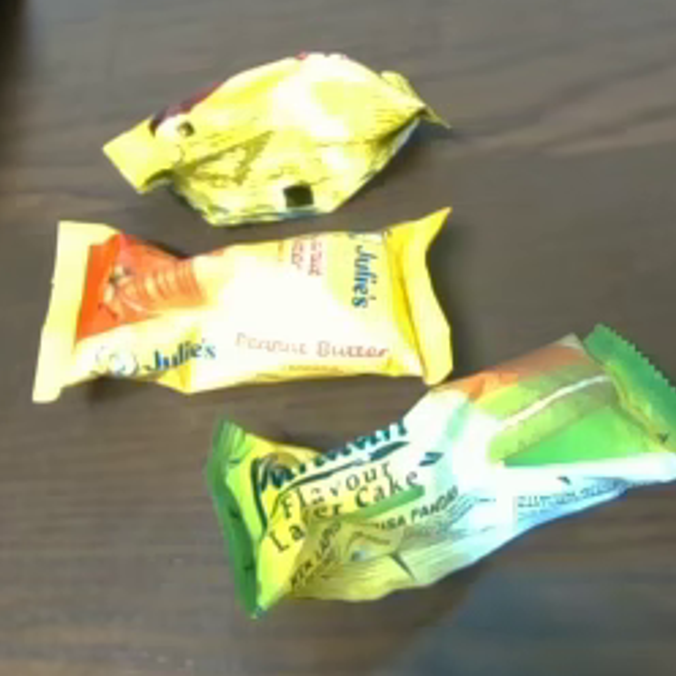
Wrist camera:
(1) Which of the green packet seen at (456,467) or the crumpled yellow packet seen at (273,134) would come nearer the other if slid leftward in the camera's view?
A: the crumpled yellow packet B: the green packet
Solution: B: the green packet
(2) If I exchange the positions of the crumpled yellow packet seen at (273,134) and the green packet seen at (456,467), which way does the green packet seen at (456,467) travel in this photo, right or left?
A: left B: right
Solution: A: left
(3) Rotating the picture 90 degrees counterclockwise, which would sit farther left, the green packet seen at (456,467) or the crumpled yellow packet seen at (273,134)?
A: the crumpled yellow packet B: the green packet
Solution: A: the crumpled yellow packet
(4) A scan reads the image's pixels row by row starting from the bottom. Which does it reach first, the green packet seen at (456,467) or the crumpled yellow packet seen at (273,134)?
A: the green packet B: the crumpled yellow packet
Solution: A: the green packet
